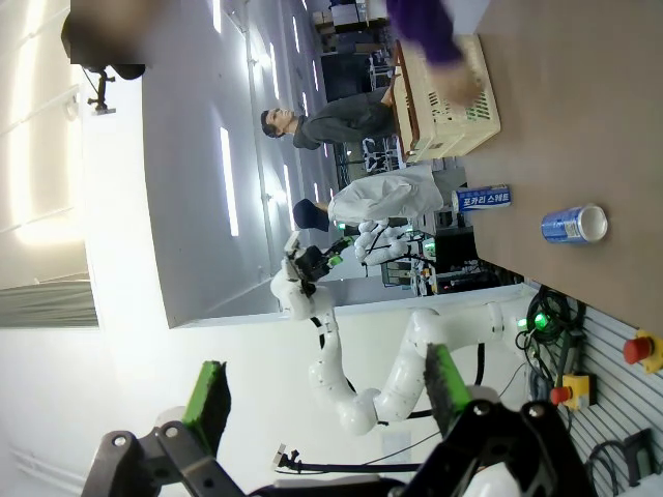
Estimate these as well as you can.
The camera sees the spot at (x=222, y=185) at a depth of 2.98 m.
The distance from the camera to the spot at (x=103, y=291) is 2.10 m.
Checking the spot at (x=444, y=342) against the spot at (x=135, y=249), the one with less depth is the spot at (x=444, y=342).
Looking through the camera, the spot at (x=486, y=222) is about 1.01 m away.
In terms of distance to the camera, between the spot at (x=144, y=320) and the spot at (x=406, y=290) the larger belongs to the spot at (x=406, y=290).
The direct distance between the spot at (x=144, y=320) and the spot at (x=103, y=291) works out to 0.37 m.
